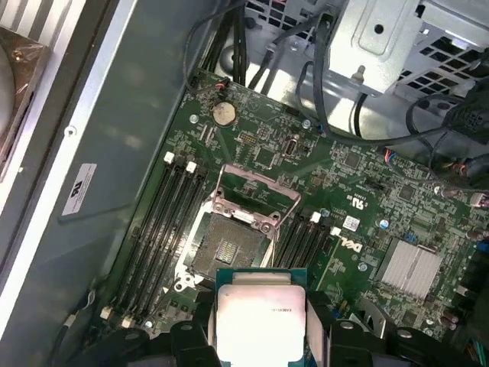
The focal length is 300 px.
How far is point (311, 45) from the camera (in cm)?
28.3
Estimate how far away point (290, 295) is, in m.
0.142
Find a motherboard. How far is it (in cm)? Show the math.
Location: (377, 236)
Endpoints: (142, 194), (455, 319)
Size in the image = sqrt((455 - 142)^2 + (319 - 194)^2) = 337 px
True size ≈ 31.3 cm
Distance = focal length * true size / size in the image = 300 * 31.3 / 337 = 27.9 cm
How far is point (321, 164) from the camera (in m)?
0.278
